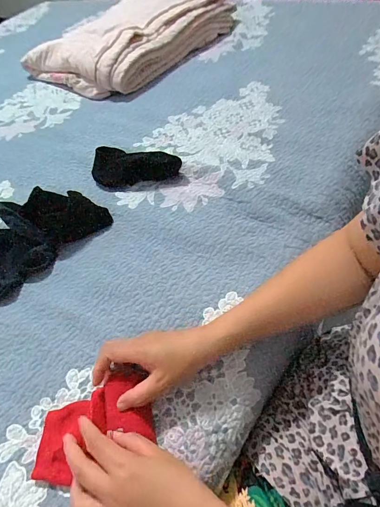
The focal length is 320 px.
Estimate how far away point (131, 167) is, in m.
0.57
